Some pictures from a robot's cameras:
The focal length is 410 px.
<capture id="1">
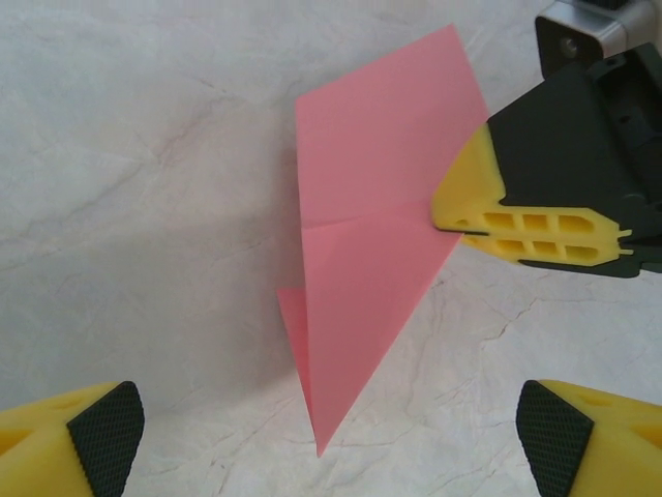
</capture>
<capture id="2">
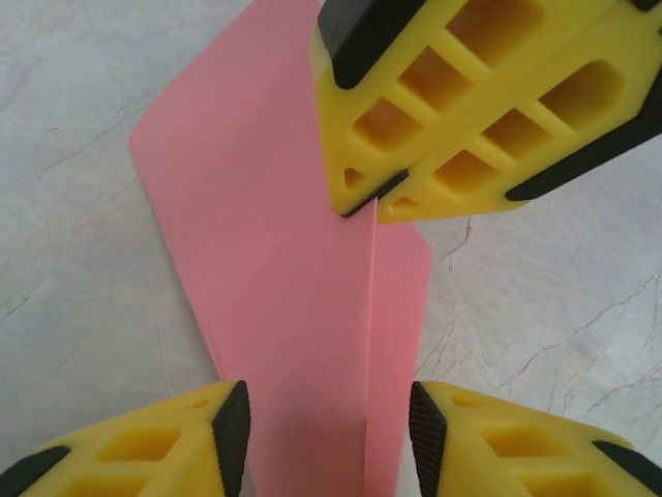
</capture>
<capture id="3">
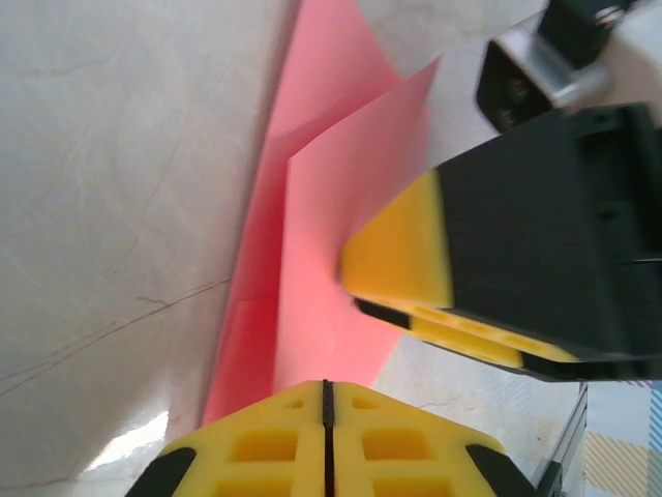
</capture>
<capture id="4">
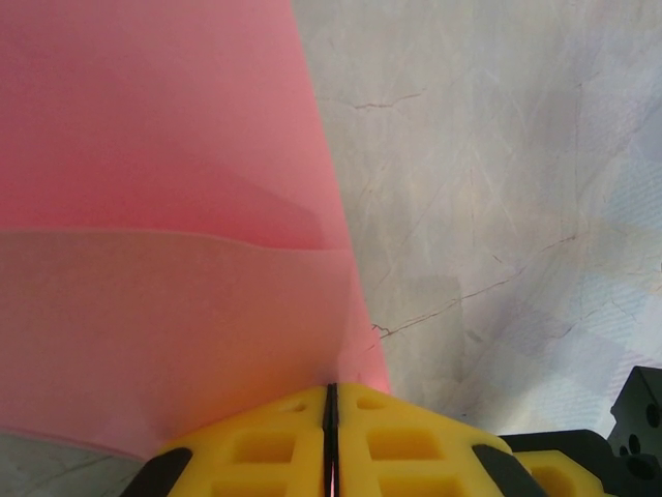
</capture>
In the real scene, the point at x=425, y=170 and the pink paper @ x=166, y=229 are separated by 5.6 centimetres, point to point.
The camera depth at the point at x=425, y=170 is 8.9 centimetres.
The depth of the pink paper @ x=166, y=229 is 5.9 centimetres.
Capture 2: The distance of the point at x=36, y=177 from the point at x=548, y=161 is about 18.7 centimetres.
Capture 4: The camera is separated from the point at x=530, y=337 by 15.7 centimetres.
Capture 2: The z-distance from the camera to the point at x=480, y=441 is 6.4 centimetres.
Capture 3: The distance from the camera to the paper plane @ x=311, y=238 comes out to 13.0 centimetres.
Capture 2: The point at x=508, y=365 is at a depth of 14.8 centimetres.
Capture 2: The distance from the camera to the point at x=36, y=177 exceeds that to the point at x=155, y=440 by 9.6 centimetres.
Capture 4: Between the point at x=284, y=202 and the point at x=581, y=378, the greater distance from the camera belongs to the point at x=581, y=378.
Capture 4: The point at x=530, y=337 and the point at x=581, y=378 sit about 9.8 centimetres from each other.
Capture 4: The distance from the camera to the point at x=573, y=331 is 18.8 centimetres.
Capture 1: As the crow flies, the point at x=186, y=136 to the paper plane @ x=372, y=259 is 14.3 centimetres.
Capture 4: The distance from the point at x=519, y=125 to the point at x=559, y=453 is 9.3 centimetres.
